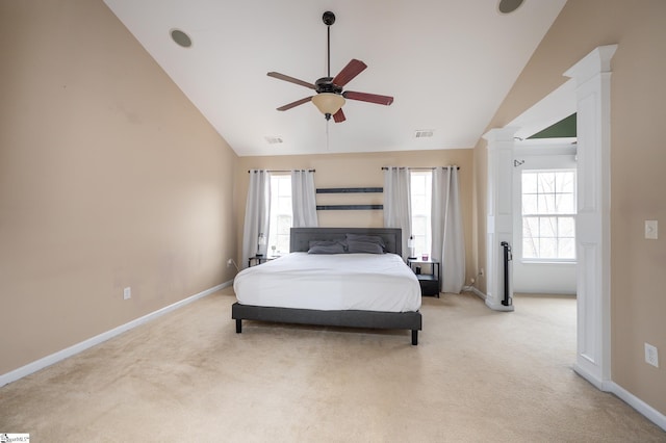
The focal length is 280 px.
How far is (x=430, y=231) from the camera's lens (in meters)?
5.08

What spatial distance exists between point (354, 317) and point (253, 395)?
119 cm

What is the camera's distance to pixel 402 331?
311cm

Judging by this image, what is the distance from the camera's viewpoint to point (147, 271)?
3.42 m

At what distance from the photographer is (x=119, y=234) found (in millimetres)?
3047

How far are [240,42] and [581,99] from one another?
3.36 m

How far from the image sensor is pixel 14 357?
2154 millimetres

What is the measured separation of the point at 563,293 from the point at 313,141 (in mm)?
4930

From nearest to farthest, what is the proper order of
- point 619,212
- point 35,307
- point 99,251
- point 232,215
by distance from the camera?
point 619,212 → point 35,307 → point 99,251 → point 232,215

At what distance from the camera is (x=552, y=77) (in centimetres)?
281

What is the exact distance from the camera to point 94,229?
2789 millimetres

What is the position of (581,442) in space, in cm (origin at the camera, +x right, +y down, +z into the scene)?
(135, 120, 153)

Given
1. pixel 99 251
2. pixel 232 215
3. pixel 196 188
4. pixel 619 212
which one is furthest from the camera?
pixel 232 215

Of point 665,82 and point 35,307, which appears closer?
point 665,82

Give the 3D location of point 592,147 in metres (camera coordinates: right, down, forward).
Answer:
(1.98, -0.57, 2.13)

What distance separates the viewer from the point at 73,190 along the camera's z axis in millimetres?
2594

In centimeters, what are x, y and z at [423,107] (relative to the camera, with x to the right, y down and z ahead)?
(130, -165, 406)

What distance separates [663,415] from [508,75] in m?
3.43

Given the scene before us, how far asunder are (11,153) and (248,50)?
2.38 metres

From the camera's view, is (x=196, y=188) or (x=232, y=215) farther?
(x=232, y=215)

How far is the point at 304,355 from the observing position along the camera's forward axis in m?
2.53

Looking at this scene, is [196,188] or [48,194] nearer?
[48,194]

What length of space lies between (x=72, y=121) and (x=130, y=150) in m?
0.62
